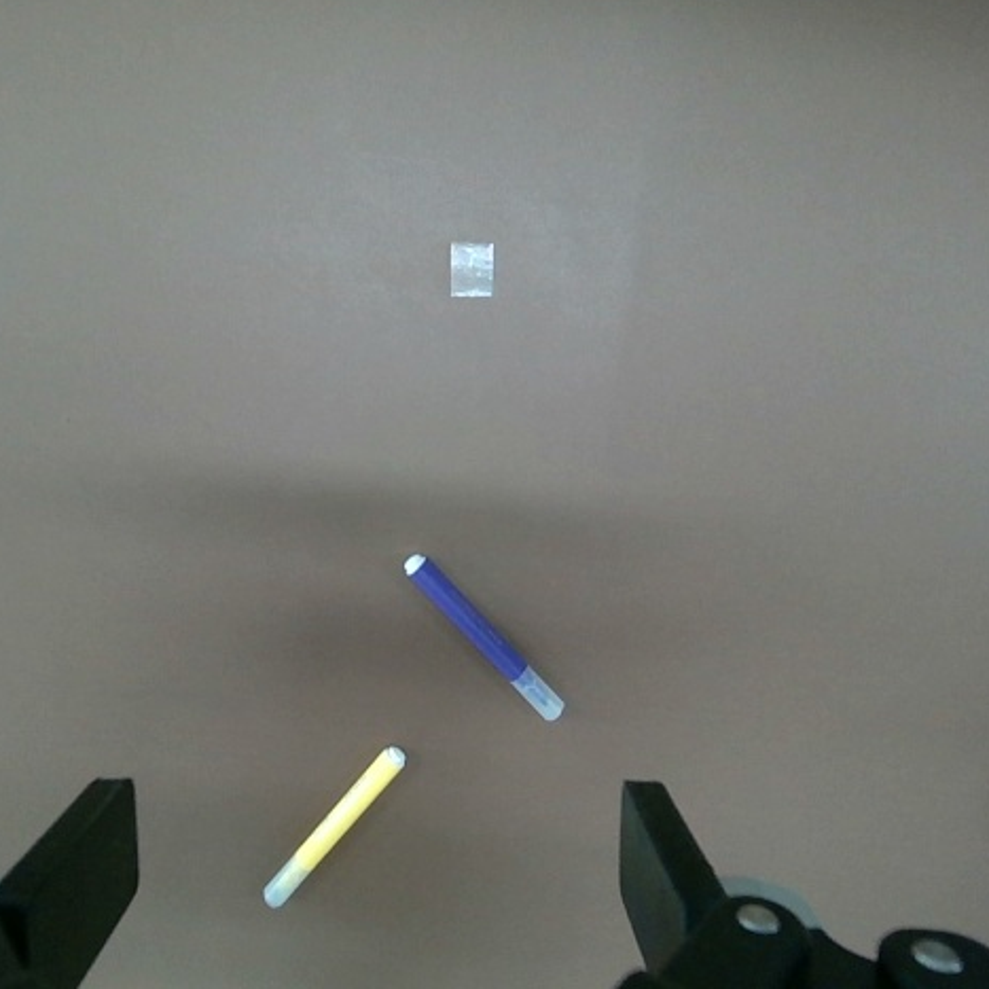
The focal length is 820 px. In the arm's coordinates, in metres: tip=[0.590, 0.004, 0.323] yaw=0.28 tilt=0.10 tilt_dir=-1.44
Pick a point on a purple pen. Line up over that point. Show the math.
Purple pen: pixel (428, 577)
Spot straight below the gripper: (423, 492)
Error right in the image ~ 0.002 m
Error up in the image ~ -0.050 m
Image right, in the arm's axes = (cos(yaw), sin(yaw)) = (cos(0.28), sin(0.28)) = (0.961, 0.276)
Image up, in the arm's axes = (-sin(yaw), cos(yaw)) = (-0.276, 0.961)
Move = error right * image right + error up * image up = 0.002 * (0.961, 0.276) + (-0.050) * (-0.276, 0.961) = (0.016, -0.047) m
New position = tip + move = (0.590, 0.004) + (0.016, -0.047) = (0.606, -0.043) m
Length of the move = sqrt(0.016**2 + (-0.047)**2) = 0.050 m
Lined up to begin with (within 0.02 m)? 0.050 >= 0.02, so no
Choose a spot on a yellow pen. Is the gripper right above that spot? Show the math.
Yellow pen: pixel (390, 761)
Spot straight below the gripper: (423, 492)
Error right in the image ~ -0.023 m
Error up in the image ~ -0.166 m
Image right, in the arm's axes = (cos(yaw), sin(yaw)) = (cos(0.28), sin(0.28)) = (0.961, 0.276)
Image up, in the arm's axes = (-sin(yaw), cos(yaw)) = (-0.276, 0.961)
Move = error right * image right + error up * image up = -0.023 * (0.961, 0.276) + (-0.166) * (-0.276, 0.961) = (0.024, -0.166) m
New position = tip + move = (0.590, 0.004) + (0.024, -0.166) = (0.614, -0.162) m
Length of the move = sqrt(0.024**2 + (-0.166)**2) = 0.168 m
Lined up (within 0.02 m)? 0.168 >= 0.02, so no
